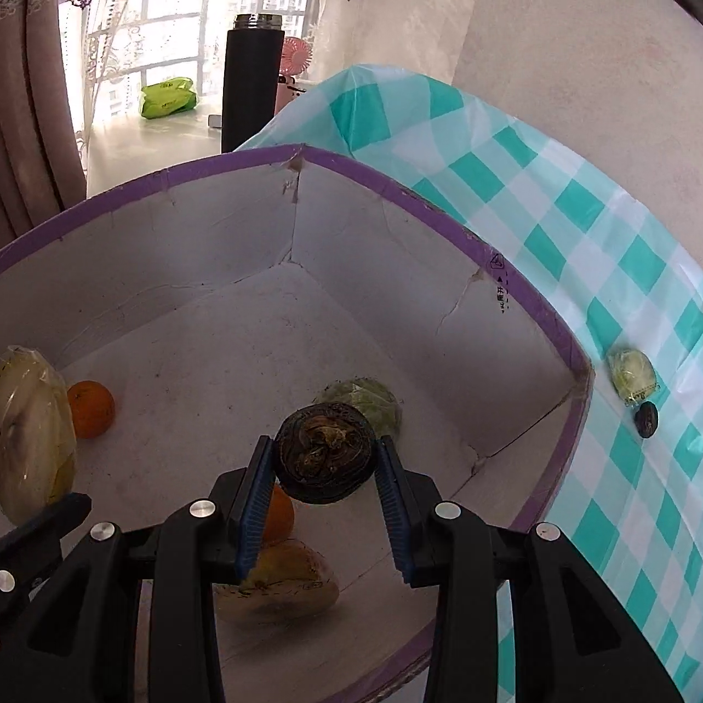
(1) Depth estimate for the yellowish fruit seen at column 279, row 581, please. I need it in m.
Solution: 0.11 m
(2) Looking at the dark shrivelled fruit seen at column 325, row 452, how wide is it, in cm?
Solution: 3 cm
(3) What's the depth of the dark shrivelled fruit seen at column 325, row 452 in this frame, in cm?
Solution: 11 cm
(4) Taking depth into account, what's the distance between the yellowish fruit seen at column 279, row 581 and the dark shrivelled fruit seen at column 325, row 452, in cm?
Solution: 6 cm
